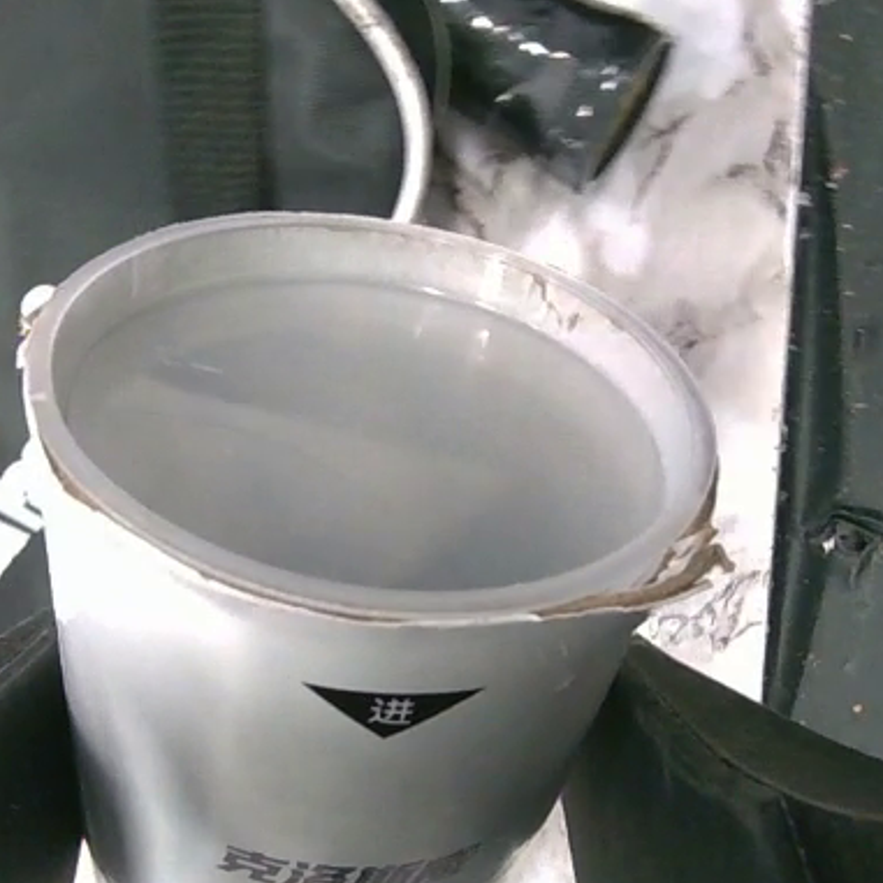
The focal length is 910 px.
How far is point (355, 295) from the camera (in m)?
0.11
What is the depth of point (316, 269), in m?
0.11
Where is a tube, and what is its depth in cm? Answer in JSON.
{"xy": [365, 617], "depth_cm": 6.5}
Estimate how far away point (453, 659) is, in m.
0.07
